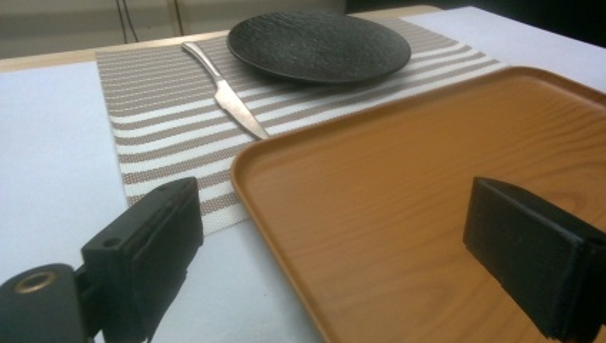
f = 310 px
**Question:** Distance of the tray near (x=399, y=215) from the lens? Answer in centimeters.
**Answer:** ~19.7 cm

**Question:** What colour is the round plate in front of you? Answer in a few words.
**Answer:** Black or dark grey

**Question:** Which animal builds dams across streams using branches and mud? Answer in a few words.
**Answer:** The beaver

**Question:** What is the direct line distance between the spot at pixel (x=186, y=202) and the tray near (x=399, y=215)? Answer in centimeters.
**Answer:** ~14.8 cm

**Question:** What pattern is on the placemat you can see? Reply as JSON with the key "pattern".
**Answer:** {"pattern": "stripes"}

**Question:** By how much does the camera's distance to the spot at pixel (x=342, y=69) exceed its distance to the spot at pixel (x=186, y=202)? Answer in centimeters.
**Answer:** ~24.8 cm

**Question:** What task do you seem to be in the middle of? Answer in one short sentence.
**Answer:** I seem to be setting or clearing a table.

